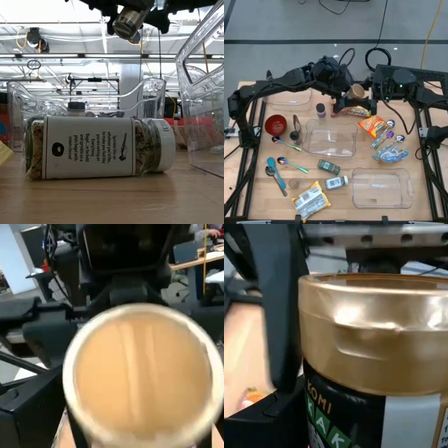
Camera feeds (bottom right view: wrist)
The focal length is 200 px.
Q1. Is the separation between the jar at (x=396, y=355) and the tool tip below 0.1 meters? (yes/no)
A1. yes

